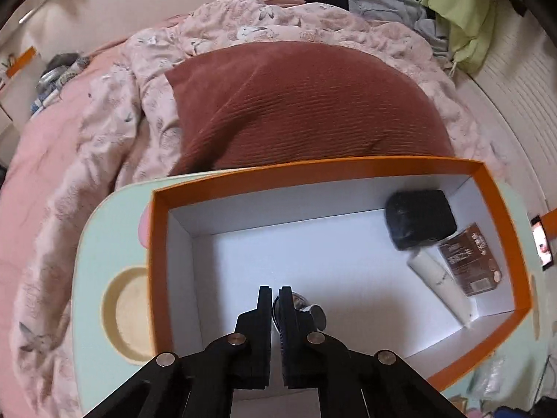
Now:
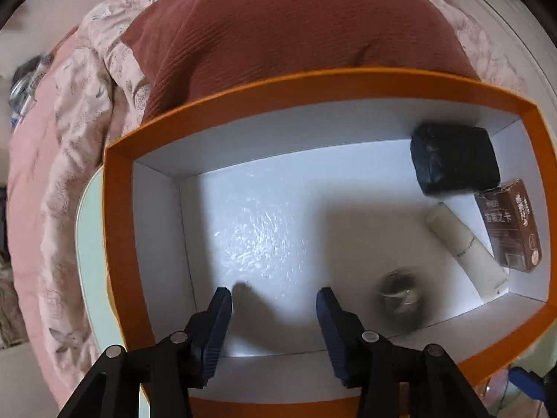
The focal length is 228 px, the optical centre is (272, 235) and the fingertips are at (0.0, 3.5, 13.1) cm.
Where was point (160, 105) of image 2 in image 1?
[198, 156]
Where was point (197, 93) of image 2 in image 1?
[235, 154]
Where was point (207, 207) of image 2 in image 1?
[220, 265]
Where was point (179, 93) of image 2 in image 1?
[218, 147]
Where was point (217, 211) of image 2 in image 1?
[229, 269]
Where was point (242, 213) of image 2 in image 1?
[253, 271]
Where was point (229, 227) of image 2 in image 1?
[241, 282]
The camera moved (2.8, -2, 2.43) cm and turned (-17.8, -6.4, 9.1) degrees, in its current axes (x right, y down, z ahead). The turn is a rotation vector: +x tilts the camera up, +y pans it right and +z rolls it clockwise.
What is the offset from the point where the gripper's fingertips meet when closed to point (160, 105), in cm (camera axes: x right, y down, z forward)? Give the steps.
In image 1: (198, 156)
Lens distortion: too large to triangulate
Estimated depth ≈ 14.0 cm
Right of the camera ≈ -8.6 cm
Down from the camera ≈ -10.1 cm
Offset = (right, down, depth) − fingertips = (-8.6, -10.1, 14.0) − (0.0, 3.5, 13.1) = (-8.6, -13.6, 0.9) cm
Would the fingertips close on that exact spot? no
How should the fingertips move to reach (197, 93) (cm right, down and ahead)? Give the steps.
In image 1: (235, 154)
Lens distortion: too large to triangulate
Estimated depth ≈ 13.9 cm
Right of the camera ≈ -5.5 cm
Down from the camera ≈ -10.5 cm
Offset = (right, down, depth) − fingertips = (-5.5, -10.5, 13.9) − (0.0, 3.5, 13.1) = (-5.5, -14.0, 0.8) cm
Would the fingertips close on that exact spot? no
